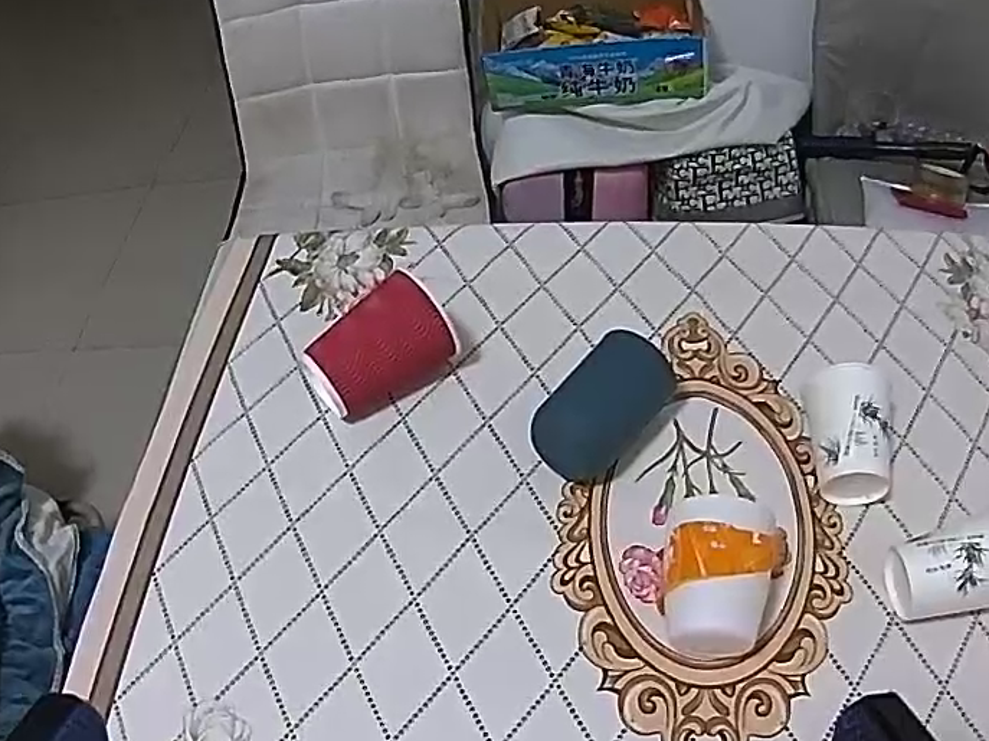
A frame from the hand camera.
(1) If you cropped inward from the right edge of this photo, which would be cut off first, the grey chair @ 914,69 or the red cup @ 385,346?
Options: the red cup | the grey chair
Solution: the grey chair
(2) If you subtract the horizontal image position of the grey chair @ 914,69 from that of the orange-and-white cup @ 720,571, measured from the left edge, is the result positive?
Options: no | yes
Solution: no
(3) So that the arms' paths don't cross, which object should the left-hand arm in the image handle, the orange-and-white cup @ 720,571 or the white chair @ 339,69?
Options: the orange-and-white cup | the white chair
Solution: the white chair
(4) Does the white chair @ 339,69 fail to be nearer the camera than the dark teal cup @ 599,400?
Options: no | yes
Solution: yes
(5) Starting your eye at the dark teal cup @ 599,400 in the image and moving it to the red cup @ 385,346, does your gaze move left or right?
Options: left | right
Solution: left
(6) A person stands in front of the camera, facing it. Which of their hands, right or left, is nearer to the white chair @ 339,69?
Options: right | left
Solution: right
